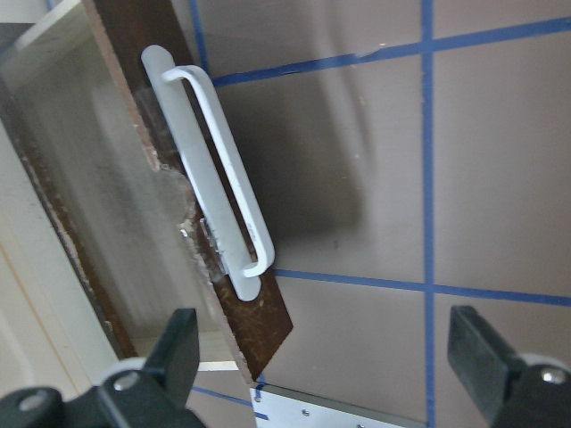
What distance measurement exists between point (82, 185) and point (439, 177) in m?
0.318

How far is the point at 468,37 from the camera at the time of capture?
33.4cm

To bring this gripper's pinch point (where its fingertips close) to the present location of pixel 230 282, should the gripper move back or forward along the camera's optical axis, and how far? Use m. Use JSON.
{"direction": "forward", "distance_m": 0.159}

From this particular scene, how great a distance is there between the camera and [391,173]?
1.330 ft

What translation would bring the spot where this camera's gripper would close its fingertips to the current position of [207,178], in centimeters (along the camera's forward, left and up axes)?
(14.1, 7.3, 6.3)

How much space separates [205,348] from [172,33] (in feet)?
0.865

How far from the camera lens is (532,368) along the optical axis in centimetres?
10.4

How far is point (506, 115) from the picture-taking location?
1.123 ft

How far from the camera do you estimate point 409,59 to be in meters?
0.360

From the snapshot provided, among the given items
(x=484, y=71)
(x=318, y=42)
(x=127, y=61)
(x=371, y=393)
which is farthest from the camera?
(x=371, y=393)

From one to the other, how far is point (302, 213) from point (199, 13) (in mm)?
238

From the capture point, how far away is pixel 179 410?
0.269 feet

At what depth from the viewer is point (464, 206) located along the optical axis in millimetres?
385

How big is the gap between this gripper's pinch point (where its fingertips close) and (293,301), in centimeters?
37.3

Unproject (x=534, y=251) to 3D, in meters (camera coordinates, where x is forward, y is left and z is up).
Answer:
(0.372, -0.216, -0.035)

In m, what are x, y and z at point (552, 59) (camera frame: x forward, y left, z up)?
(0.314, -0.196, 0.116)

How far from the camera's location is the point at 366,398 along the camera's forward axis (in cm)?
53.0

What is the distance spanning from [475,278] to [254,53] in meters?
0.314

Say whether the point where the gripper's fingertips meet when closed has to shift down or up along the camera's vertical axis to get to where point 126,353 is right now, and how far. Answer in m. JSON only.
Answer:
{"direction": "down", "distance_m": 0.081}

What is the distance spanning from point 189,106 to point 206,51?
184mm

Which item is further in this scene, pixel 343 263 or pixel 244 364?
pixel 343 263

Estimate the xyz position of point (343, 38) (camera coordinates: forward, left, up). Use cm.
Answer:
(37.9, -4.6, 15.8)

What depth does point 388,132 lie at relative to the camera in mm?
392

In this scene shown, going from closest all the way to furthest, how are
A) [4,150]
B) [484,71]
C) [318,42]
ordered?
1. [4,150]
2. [484,71]
3. [318,42]

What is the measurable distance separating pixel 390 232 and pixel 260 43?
232mm

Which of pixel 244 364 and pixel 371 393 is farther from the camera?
pixel 371 393

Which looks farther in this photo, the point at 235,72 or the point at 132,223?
the point at 235,72
